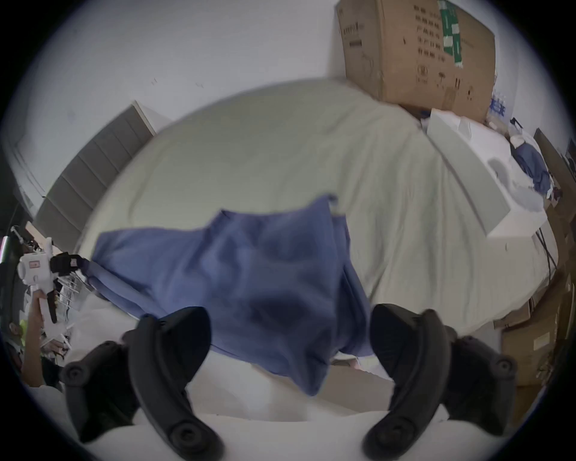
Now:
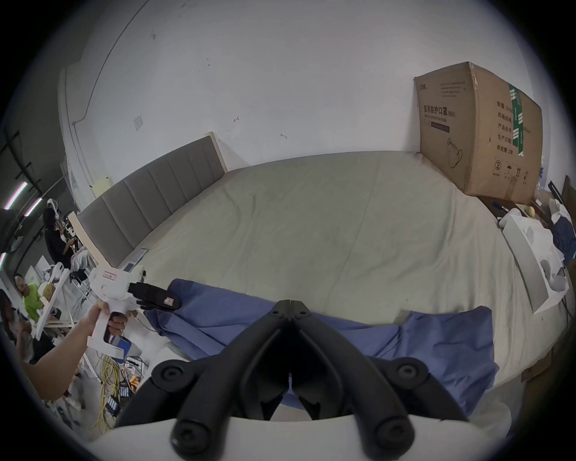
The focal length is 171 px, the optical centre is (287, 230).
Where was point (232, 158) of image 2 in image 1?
[157, 119]
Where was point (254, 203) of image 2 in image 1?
[160, 154]
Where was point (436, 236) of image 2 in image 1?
[311, 135]
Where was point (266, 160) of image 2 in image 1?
[188, 112]
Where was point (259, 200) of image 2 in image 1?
[164, 150]
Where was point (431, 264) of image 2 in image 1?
[288, 161]
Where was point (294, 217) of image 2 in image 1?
[181, 154]
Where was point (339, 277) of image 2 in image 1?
[189, 193]
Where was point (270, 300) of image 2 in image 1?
[141, 227]
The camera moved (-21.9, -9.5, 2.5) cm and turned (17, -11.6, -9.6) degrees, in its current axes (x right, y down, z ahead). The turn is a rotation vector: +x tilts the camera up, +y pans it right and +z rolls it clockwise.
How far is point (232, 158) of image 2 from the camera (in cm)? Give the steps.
Same point in image 1: (157, 119)
Lens distortion: too large to triangulate
Depth ≈ 131.7 cm
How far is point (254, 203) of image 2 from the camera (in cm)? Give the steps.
Same point in image 1: (160, 154)
Lens distortion: too large to triangulate
Depth ≈ 66.4 cm
